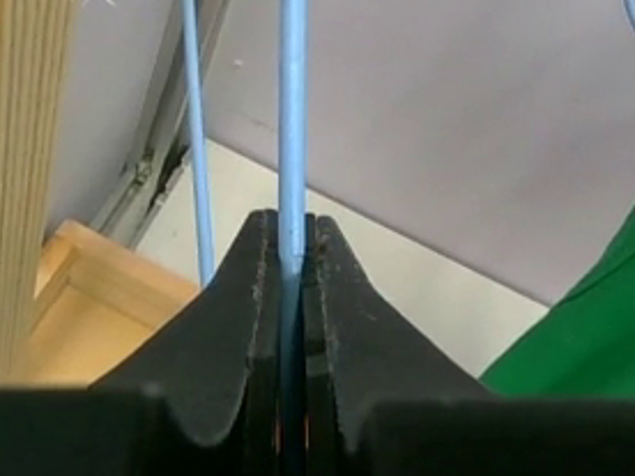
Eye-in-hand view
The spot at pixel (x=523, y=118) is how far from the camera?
Around 603 mm

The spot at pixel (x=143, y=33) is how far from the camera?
Around 534 mm

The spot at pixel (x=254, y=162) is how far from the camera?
Around 720 mm

